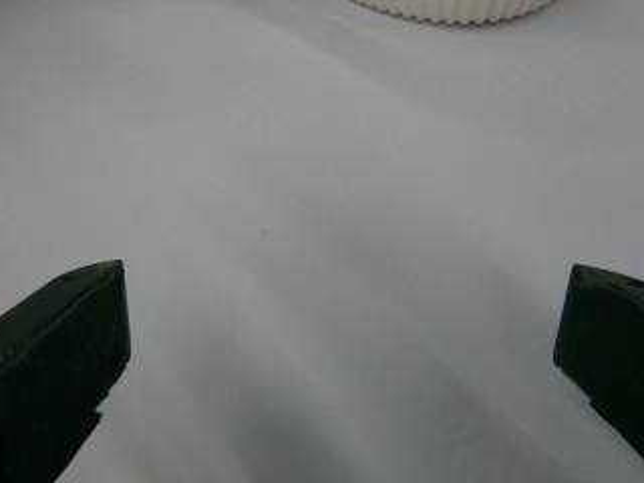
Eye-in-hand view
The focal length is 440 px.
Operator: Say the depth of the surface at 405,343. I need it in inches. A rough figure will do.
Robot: About 5 inches
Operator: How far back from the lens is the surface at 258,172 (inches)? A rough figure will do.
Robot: About 7 inches
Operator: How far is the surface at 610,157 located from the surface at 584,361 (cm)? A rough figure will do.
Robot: About 11 centimetres
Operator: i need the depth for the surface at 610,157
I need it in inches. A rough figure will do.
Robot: About 7 inches
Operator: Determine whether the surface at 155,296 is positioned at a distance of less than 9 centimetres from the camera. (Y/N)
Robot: N
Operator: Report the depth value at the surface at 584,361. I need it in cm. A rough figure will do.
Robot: About 8 centimetres
